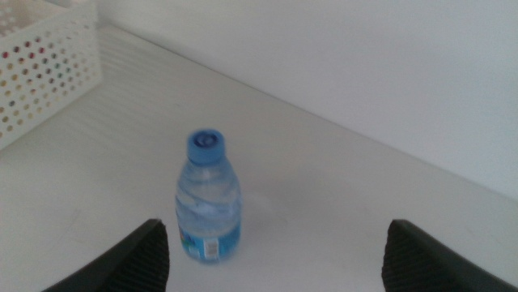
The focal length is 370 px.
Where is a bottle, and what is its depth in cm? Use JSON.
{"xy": [208, 202], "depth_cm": 32.0}
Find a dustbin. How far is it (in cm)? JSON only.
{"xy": [40, 74], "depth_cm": 49.4}
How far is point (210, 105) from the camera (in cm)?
61.2
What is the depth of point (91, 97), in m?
0.61
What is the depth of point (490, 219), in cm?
47.3
